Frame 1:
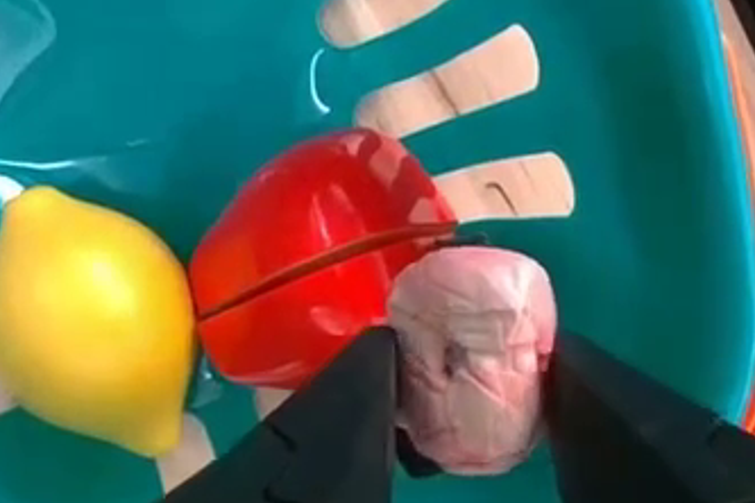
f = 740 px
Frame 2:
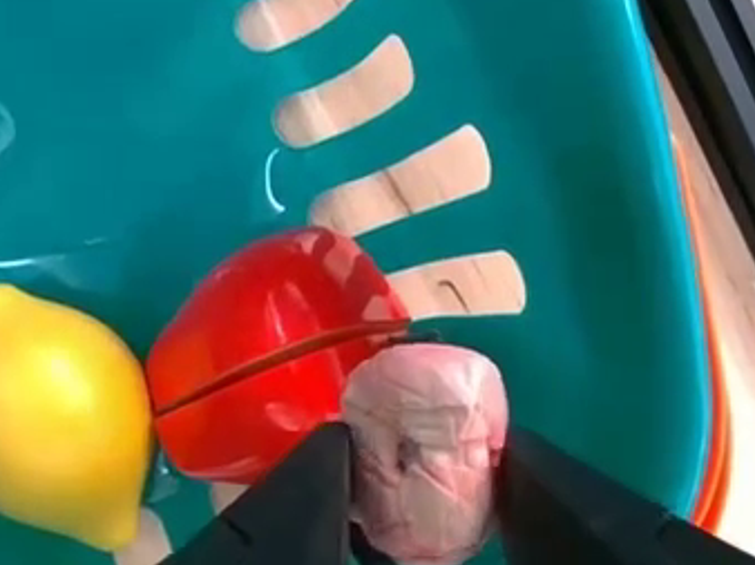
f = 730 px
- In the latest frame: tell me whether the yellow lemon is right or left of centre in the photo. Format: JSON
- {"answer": "left"}
